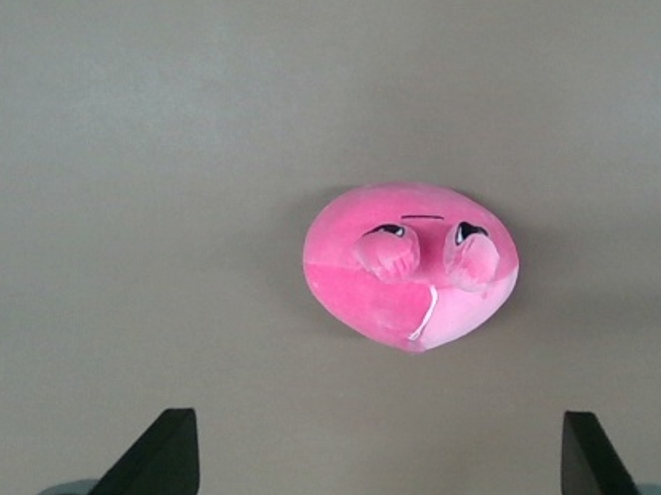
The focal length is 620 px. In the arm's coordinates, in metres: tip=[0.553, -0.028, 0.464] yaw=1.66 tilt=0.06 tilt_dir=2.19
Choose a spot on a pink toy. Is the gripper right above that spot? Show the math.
Pink toy: pixel (411, 269)
Where the gripper would land: (386, 272)
Gap right in the picture: about 0.019 m
Gap up in the picture: about 0.002 m
Picture right, in the arm's axes = (cos(yaw), sin(yaw)) = (cos(1.66), sin(1.66)) = (-0.089, 0.996)
Picture up, in the arm's axes = (-sin(yaw), cos(yaw)) = (-0.996, -0.089)
Move = gap right * picture right + gap up * picture up = 0.019 * (-0.089, 0.996) + 0.002 * (-0.996, -0.089) = (-0.004, 0.019) m
New position = tip + move = (0.553, -0.028) + (-0.004, 0.019) = (0.549, -0.009) m
Distance to move = sqrt((-0.004)^2 + 0.019^2) = 0.019 m
Lined up (within 0.02 m)? 0.019 < 0.02, so yes
